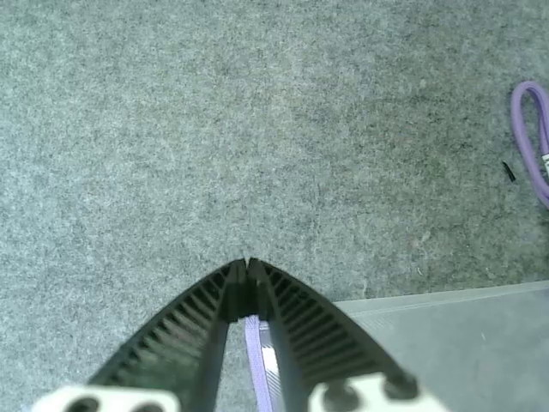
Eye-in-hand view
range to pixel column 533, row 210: 263mm
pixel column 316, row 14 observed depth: 249mm
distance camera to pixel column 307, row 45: 248mm
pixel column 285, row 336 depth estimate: 92mm
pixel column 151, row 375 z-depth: 78mm
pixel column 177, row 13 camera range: 249mm
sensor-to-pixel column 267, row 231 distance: 259mm
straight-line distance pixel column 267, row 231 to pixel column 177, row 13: 151mm
